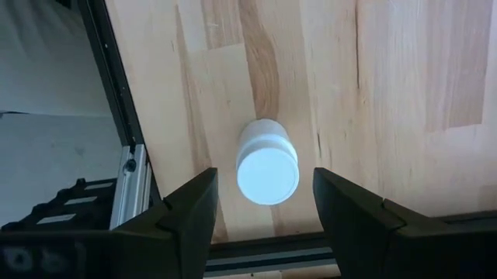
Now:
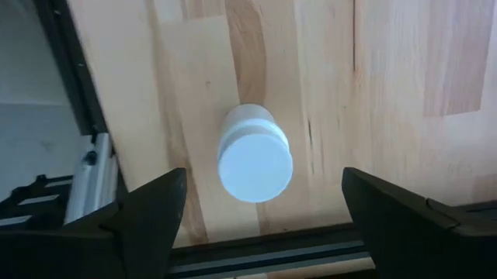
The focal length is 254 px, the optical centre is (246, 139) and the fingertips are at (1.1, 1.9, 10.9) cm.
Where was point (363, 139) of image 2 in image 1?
[369, 151]
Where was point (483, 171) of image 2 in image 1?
[486, 182]
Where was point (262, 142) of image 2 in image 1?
[272, 154]
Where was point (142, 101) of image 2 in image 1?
[173, 117]
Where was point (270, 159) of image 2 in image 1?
[279, 169]
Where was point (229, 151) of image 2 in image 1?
[245, 162]
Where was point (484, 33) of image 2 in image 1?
[482, 51]
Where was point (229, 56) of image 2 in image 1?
[247, 79]
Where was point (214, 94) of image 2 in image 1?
[234, 111]
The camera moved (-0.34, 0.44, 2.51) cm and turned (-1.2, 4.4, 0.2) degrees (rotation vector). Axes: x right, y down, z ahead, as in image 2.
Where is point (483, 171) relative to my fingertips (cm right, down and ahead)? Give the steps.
Same point in image 1: (486, 182)
Lens distortion: small
Corrected for the turn = (486, 182) rotated by (1.2, -4.4, -0.2) degrees = (451, 173)
Shift in x = 451 − 483 = -32 px
Pixels from centre = 451 − 246 = 205 px
Depth = (focal length × move right − pixels from centre × move ahead) / shift = (254 × (-0.34) − 205 × 2.51) / (-32) = (-86.36 − 514.55) / (-32) = -600.91 / (-32) = 18.8 cm
Right of the camera ≈ 17.8 cm
Down from the camera ≈ 2.5 cm
From the fingertips = (right, down, depth) − fingertips = (17.8, 2.5, 18.8) − (1.1, 1.9, 10.9) = (16.7, 0.6, 7.9) cm
Between the fingers? no
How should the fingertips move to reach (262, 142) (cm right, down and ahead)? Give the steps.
Same point in image 1: (272, 154)
Lens distortion: small, but the point shifts too little to triangulate reliably
Depth by eye ≈ 11.3 cm
Right of the camera = (x − centre x) × depth / focal length = (262 − 246) × 11.3 / 254 = 0.7 cm
Down from the camera = (y − centre y) × depth / focal length = (142 − 139) × 11.3 / 254 = 0.1 cm
From the fingertips = (right, down, depth) − fingertips = (0.7, 0.1, 11.3) − (1.1, 1.9, 10.9) = (-0.4, -1.8, 0.4) cm
Between the fingers? maybe
